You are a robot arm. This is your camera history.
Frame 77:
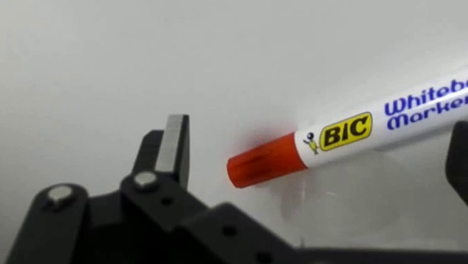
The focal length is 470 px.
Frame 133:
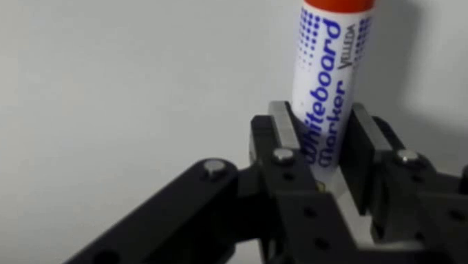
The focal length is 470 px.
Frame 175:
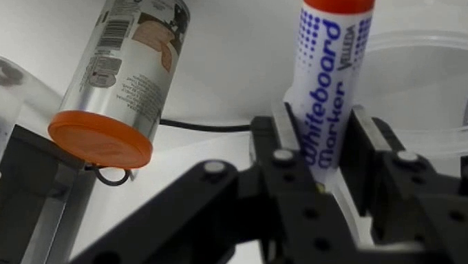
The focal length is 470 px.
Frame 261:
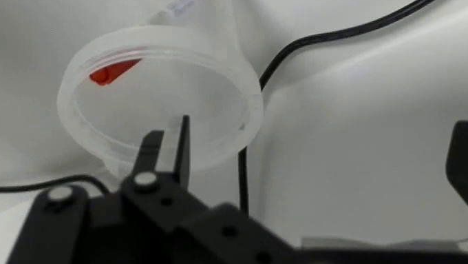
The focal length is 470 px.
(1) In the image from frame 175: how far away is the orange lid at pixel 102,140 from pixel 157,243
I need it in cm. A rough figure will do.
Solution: 25 cm
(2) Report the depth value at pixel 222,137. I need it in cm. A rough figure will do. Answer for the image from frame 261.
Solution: 26 cm
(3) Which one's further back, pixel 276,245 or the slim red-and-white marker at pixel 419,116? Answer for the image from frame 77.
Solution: the slim red-and-white marker at pixel 419,116
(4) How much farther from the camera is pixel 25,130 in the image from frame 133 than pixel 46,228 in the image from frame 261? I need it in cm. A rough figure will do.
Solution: 9 cm
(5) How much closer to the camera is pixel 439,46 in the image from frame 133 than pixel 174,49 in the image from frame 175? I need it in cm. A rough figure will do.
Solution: 20 cm
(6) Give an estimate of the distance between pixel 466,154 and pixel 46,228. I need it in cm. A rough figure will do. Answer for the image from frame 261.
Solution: 13 cm
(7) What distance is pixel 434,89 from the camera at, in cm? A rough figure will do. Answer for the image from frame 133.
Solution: 18 cm
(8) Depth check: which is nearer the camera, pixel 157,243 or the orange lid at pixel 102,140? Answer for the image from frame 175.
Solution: pixel 157,243
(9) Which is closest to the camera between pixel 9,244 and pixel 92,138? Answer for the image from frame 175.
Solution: pixel 92,138
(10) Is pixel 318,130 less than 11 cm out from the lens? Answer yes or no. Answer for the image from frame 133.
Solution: no
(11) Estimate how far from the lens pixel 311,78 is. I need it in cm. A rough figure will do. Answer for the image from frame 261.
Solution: 41 cm
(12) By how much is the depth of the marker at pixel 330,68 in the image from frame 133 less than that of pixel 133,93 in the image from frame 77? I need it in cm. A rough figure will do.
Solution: 7 cm
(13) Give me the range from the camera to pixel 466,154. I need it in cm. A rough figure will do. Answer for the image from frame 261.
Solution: 16 cm
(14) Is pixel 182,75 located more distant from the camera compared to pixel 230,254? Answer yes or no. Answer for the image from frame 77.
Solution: yes
